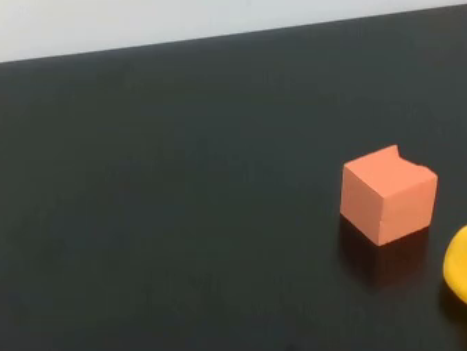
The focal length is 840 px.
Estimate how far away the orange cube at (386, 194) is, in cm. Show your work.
Physical size ≈ 5.8 cm
Edges: (342, 211), (435, 177)
Size in pixels = sqrt((435 - 342)^2 + (211 - 177)^2) = 99 px
Depth = focal length * physical size / size in pixels = 840 * 5.8 / 99 = 49.2 cm
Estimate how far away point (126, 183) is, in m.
0.56
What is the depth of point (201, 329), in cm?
45.0
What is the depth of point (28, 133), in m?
0.62
